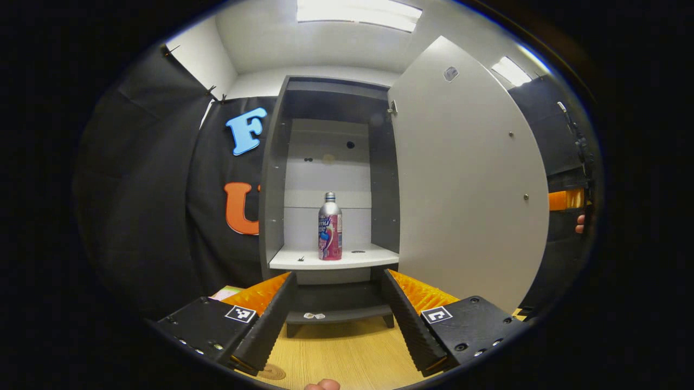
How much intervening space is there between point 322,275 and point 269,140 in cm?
56.2

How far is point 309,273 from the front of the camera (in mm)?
596

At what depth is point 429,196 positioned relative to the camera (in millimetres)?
343

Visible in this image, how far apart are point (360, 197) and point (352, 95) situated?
0.452 metres

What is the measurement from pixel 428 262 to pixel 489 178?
0.235 meters

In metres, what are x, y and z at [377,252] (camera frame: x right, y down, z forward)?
(0.103, 0.197, 0.507)

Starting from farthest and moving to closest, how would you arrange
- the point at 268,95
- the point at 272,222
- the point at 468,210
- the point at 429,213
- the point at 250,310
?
the point at 268,95 > the point at 272,222 > the point at 429,213 > the point at 468,210 > the point at 250,310

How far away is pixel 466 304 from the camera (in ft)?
0.215

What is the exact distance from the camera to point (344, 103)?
1.788 ft

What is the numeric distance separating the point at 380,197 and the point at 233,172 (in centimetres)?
76.3

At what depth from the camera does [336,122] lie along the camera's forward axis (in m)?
0.726

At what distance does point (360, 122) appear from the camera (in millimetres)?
727

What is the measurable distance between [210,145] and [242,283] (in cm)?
91.7

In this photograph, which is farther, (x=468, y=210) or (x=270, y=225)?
(x=270, y=225)

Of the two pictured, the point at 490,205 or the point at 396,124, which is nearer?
the point at 490,205

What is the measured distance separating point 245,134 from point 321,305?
105.0 cm

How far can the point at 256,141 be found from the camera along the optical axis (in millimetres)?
870

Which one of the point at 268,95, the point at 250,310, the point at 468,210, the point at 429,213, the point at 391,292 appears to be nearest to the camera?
the point at 250,310

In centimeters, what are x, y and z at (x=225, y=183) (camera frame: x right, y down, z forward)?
(-63.0, -7.8, 76.5)

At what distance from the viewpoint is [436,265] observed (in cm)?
29.7

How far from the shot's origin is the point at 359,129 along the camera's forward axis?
746 millimetres

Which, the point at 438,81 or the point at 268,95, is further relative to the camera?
the point at 268,95

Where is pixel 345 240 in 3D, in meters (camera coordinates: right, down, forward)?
(0.002, 0.205, 0.684)
